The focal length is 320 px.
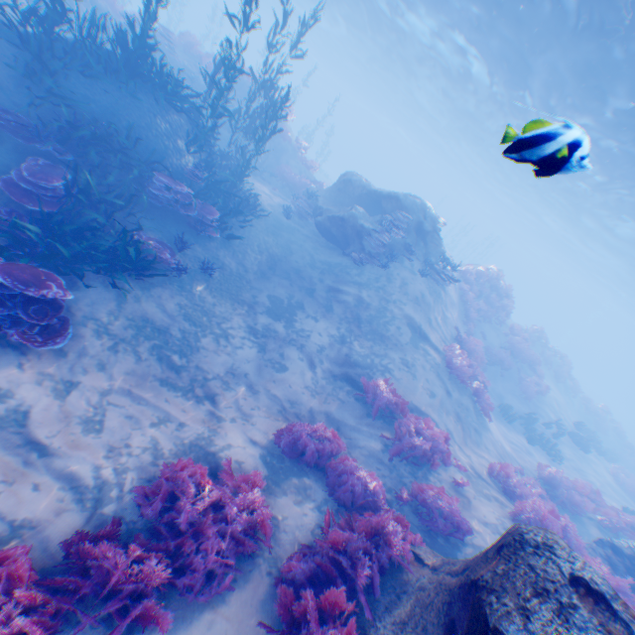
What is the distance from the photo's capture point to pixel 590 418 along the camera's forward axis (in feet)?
88.8

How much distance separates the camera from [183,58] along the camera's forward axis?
1941 centimetres

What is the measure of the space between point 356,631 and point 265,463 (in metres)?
3.19

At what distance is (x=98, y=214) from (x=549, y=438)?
23.7m

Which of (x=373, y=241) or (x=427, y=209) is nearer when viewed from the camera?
(x=373, y=241)

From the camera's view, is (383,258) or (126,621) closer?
(126,621)

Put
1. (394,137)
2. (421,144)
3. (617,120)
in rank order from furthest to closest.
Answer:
(394,137), (421,144), (617,120)

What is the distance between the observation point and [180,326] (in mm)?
8148

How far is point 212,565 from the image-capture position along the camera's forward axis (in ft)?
14.7

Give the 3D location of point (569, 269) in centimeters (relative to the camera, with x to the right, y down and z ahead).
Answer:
(4634, -887, 5850)

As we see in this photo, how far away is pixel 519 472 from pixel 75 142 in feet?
59.3

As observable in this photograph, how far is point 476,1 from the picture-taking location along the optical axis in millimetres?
14789

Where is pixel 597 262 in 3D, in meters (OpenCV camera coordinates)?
(35.09, -6.89, 39.75)

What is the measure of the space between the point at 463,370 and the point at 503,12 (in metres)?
16.0

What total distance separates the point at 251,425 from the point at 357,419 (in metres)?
3.05

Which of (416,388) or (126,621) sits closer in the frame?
(126,621)

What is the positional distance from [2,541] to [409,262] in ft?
47.4

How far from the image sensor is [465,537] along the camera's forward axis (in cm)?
670

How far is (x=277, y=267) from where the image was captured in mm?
11797

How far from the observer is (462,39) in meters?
18.3

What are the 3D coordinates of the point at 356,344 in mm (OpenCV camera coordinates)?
(1360, 947, 11016)

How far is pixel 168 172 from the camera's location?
1022 centimetres

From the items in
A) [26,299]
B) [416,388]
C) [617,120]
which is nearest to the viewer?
[26,299]
